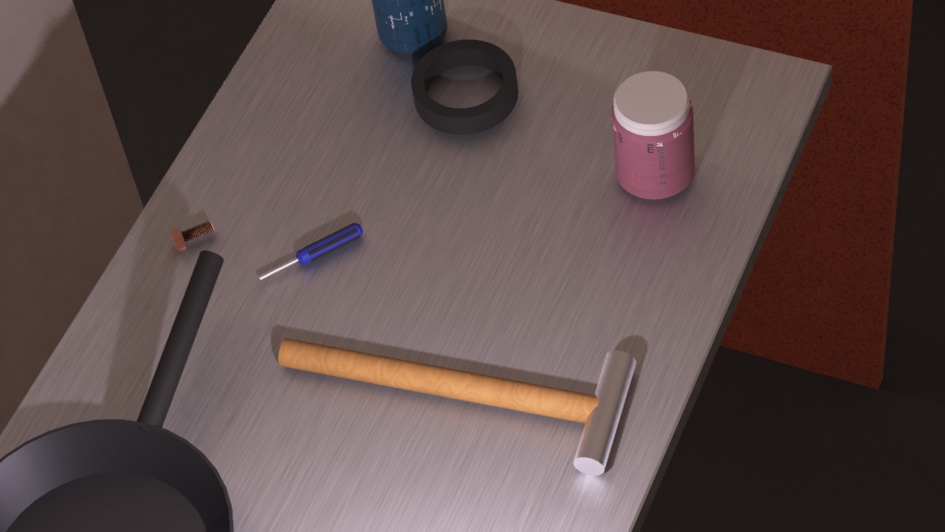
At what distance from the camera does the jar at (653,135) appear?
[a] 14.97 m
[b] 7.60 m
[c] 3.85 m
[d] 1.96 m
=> [d]
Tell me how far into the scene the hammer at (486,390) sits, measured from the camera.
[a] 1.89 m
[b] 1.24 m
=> [a]
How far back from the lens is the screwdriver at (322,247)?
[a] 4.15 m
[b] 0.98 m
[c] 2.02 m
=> [c]
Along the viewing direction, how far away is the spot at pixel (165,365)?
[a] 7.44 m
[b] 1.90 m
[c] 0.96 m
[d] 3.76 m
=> [b]
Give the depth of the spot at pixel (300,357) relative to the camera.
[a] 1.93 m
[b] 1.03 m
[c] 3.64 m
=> [a]
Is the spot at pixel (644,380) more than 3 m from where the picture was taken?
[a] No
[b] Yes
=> [a]
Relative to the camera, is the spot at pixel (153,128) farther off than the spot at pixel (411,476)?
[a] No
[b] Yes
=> [b]
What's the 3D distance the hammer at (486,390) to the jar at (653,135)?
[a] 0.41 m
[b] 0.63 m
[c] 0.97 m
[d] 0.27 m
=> [d]
